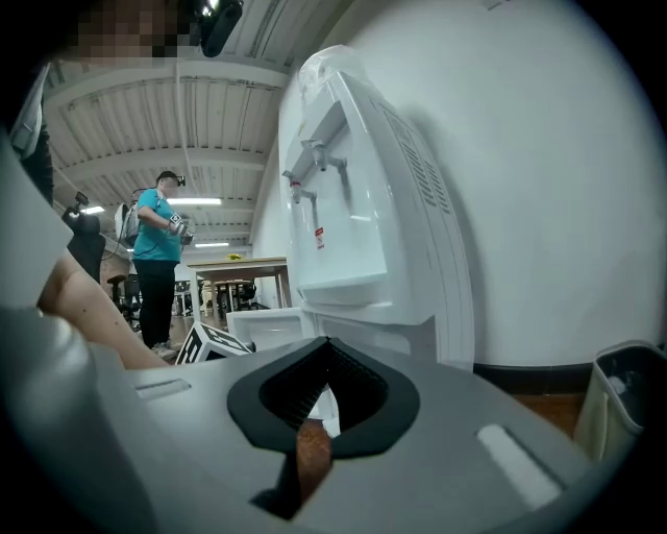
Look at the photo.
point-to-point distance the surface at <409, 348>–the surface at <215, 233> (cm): 545.1
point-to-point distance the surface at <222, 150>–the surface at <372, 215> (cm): 337.2
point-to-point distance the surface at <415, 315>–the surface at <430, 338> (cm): 5.7
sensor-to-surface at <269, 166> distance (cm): 240.8
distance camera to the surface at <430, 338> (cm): 16.3
